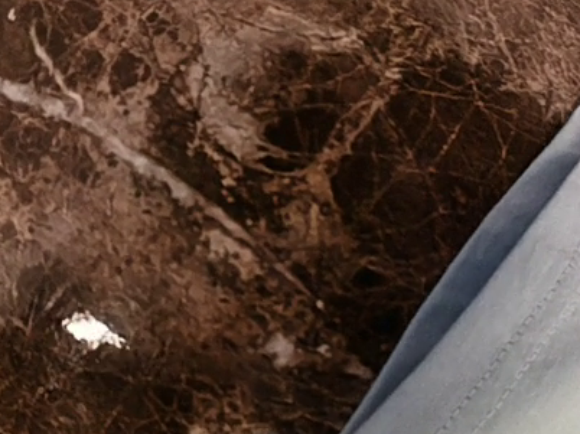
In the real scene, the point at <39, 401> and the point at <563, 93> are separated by 15.8 centimetres, point to point.
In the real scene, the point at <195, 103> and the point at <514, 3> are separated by 8.4 centimetres, point to point.
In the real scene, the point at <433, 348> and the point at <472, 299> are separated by 1.5 centimetres, point to point.
